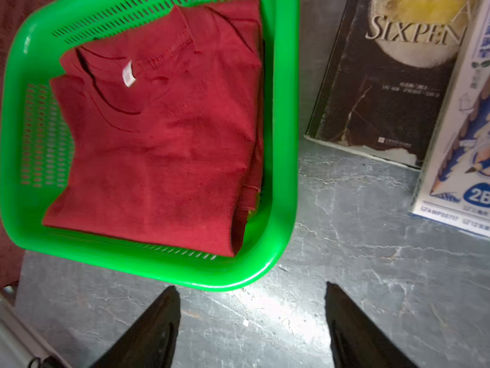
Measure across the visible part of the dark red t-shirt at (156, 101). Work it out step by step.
True span: about 22.5 cm
Endpoints: (150, 242), (161, 18)
Apparent span = sqrt((161 - 150)^2 + (242 - 18)^2) = 224 px
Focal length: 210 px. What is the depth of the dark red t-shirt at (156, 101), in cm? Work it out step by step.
Depth = focal length * true span / apparent span = 210 * 22.5 / 224 = 21.1 cm
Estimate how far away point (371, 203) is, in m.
0.20
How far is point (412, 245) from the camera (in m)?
0.19
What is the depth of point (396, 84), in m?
0.19
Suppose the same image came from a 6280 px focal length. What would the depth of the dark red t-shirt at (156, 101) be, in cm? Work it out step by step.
Depth = focal length * true span / apparent span = 6280 * 22.5 / 224 = 630.8 cm
